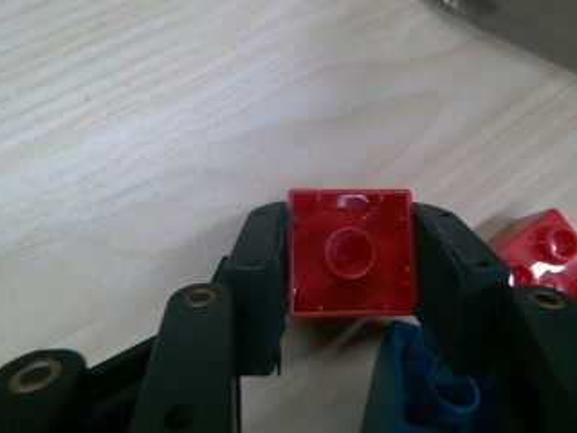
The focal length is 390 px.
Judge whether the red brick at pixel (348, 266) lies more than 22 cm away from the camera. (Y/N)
N
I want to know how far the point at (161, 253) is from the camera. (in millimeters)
Estimated at 121 mm.
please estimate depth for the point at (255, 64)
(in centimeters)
Approximately 13.2 cm.
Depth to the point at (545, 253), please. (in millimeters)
The camera is 98 mm from the point at (545, 253).
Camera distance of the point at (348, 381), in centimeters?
11.3 cm from the camera.
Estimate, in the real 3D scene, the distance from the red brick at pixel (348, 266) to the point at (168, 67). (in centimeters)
That's roughly 9.1 cm.
